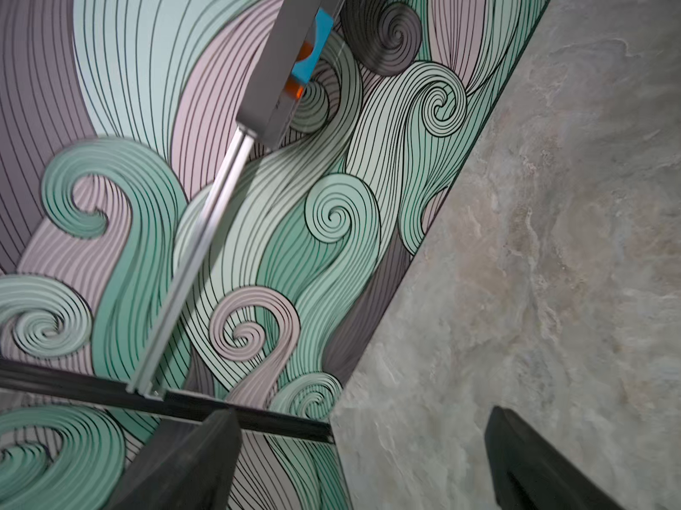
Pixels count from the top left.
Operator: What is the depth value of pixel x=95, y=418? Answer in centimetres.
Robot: ~55.4 cm
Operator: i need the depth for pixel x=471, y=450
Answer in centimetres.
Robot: ~34.4 cm
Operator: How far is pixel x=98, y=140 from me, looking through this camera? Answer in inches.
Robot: ~18.4 in
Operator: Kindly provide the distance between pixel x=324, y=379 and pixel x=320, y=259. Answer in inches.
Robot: ~10.9 in
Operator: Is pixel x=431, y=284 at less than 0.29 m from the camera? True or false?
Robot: False
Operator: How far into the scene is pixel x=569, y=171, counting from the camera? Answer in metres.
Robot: ~0.368 m
